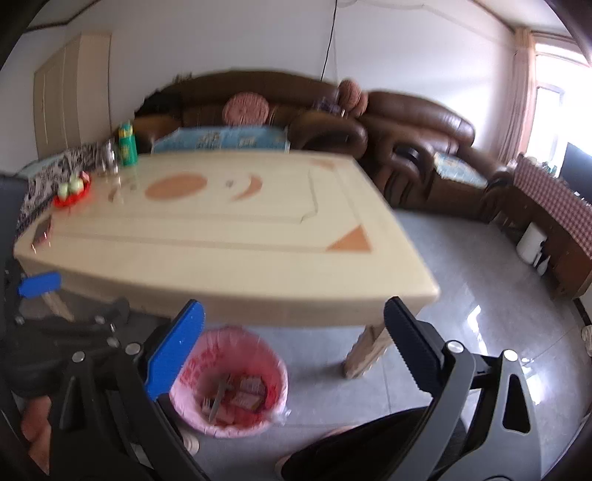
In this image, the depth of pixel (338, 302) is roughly 35.4 cm.
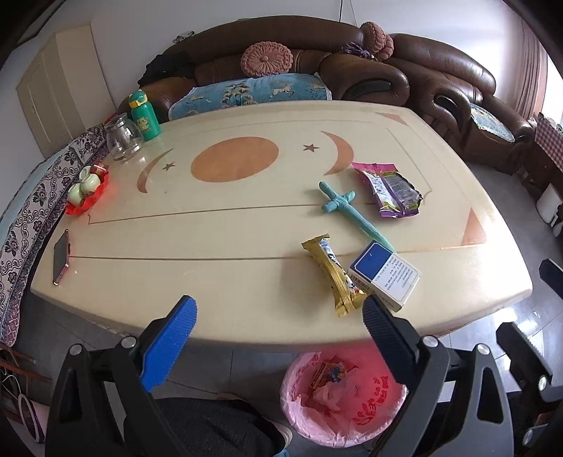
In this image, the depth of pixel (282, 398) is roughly 33.1 cm.
